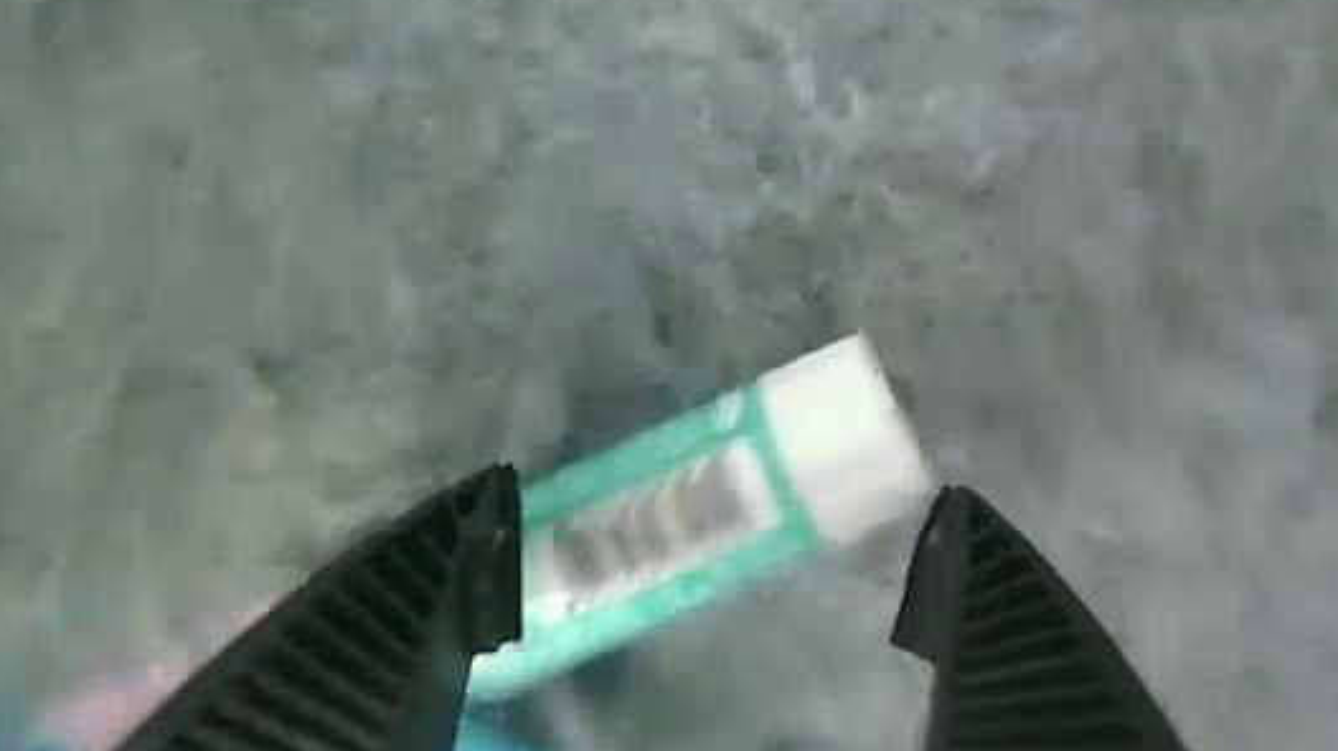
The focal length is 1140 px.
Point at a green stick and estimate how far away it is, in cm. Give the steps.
Pixel: (674, 521)
Edges: (635, 436), (709, 601)
Size in the image = √((709 - 635)² + (601 - 436)²) = 181 px
Real size ≈ 2.0 cm
Depth = focal length · real size / size in the image = 1140 · 2.0 / 181 = 12.6 cm
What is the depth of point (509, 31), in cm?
13.5
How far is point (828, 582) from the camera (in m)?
0.137
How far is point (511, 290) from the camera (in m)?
0.139
